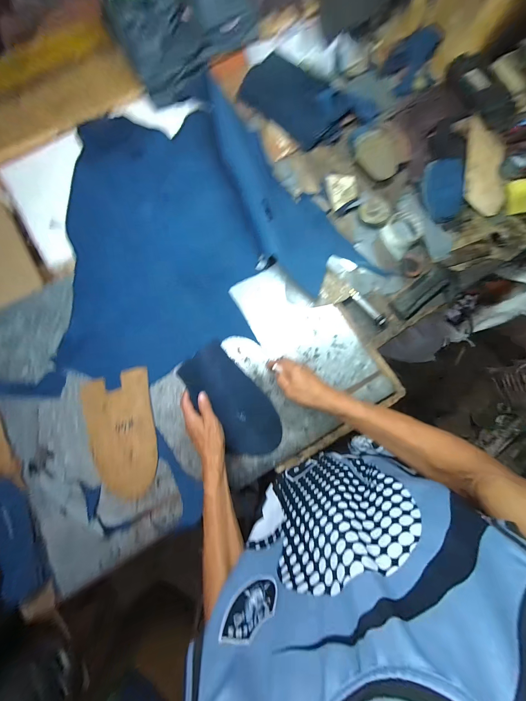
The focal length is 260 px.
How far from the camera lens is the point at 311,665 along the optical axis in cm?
18.8

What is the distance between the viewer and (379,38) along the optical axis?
0.745 metres

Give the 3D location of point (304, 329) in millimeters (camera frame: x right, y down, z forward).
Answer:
(95, -48, 588)

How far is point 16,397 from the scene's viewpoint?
558mm

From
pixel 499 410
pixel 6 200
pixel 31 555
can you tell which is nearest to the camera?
pixel 31 555

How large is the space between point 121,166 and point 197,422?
2.263 ft

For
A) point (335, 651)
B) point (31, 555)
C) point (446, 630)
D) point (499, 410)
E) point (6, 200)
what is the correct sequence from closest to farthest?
point (446, 630) < point (335, 651) < point (31, 555) < point (6, 200) < point (499, 410)

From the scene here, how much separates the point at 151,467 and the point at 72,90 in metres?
0.981

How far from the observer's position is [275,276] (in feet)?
2.023

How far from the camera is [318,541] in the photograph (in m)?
0.284

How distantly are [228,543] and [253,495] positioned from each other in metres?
0.151

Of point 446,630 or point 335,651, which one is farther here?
point 335,651

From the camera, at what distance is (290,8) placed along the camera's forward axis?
712mm

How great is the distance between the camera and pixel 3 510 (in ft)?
1.698

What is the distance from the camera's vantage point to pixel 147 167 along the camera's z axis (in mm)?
683

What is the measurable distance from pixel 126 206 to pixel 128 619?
5.633 ft

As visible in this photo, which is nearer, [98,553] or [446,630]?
[446,630]

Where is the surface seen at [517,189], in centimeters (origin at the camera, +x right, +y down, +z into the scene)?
(67.3, -42.8, 68.4)

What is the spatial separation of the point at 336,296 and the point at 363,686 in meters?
0.563

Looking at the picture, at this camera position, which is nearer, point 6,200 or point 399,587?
point 399,587

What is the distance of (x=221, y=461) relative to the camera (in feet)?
1.495

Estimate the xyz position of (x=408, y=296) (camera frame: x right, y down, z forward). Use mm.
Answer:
(346, -129, 614)

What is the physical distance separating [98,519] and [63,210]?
710 millimetres
